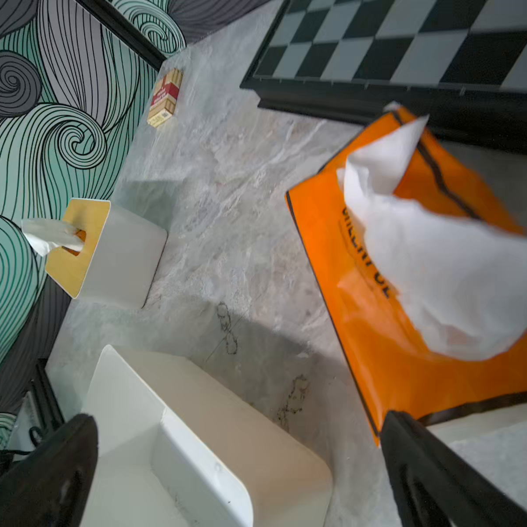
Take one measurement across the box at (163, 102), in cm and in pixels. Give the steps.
Actual span ≈ 10.6 cm
Edges: (159, 124), (171, 69)
Span in the image = √((171 - 159)² + (124 - 69)²) = 56 px
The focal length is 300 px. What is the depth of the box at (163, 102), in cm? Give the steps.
Distance = focal length · actual span / span in the image = 300 · 10.6 / 56 = 56.8 cm
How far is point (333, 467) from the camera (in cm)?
20.8
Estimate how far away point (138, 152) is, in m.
0.636
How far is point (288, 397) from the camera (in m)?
0.245
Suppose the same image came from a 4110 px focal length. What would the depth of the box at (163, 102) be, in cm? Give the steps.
Distance = focal length · actual span / span in the image = 4110 · 10.6 / 56 = 778.0 cm
